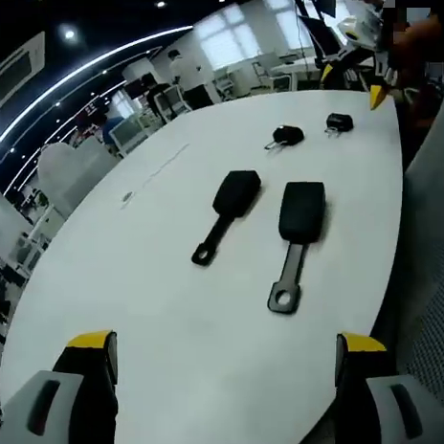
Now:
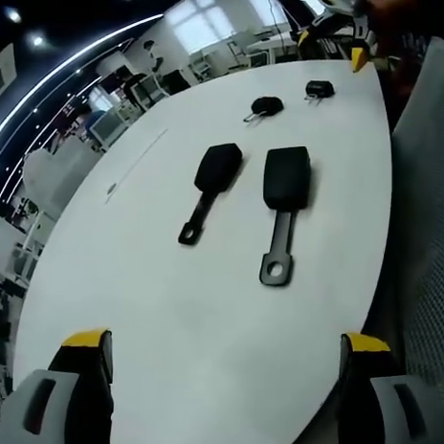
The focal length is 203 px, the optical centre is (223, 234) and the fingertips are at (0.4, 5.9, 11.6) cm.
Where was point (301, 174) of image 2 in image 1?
[317, 209]
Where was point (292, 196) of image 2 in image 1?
[306, 231]
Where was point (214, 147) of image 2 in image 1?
[235, 172]
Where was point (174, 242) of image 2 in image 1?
[187, 260]
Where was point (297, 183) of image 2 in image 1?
[312, 218]
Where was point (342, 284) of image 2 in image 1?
[344, 314]
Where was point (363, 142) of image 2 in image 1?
[377, 178]
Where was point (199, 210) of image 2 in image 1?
[215, 232]
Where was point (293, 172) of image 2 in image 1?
[309, 207]
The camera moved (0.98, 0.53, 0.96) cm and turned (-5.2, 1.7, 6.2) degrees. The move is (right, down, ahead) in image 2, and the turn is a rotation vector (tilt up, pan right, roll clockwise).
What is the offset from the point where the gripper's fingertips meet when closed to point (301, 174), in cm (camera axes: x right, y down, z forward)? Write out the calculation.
Match in image 1: (317, 209)
Lens distortion: small
Corrected for the turn = (317, 209) rotated by (5.2, -1.7, -6.2) degrees = (307, 181)
Parallax in y = 181 - 174 = 7 px, too small to triangulate
Depth by eye ~ 18.7 cm
Right of the camera ~ 7.9 cm
Down from the camera ~ -6.1 cm
Offset = (right, down, depth) - fingertips = (7.9, -6.1, 18.7) - (0.4, 5.9, 11.6) = (7.5, -12.0, 7.1) cm
Between the fingers? no
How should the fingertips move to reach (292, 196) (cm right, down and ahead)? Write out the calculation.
Match in image 1: (306, 231)
Lens distortion: small
Corrected for the turn = (306, 231) rotated by (5.2, -1.7, -6.2) degrees = (298, 204)
Parallax in y = 204 - 196 = 8 px, too small to triangulate
Depth by eye ~ 19.0 cm
Right of the camera ~ 6.8 cm
Down from the camera ~ -3.8 cm
Offset = (right, down, depth) - fingertips = (6.8, -3.8, 19.0) - (0.4, 5.9, 11.6) = (6.4, -9.7, 7.4) cm
Between the fingers? no
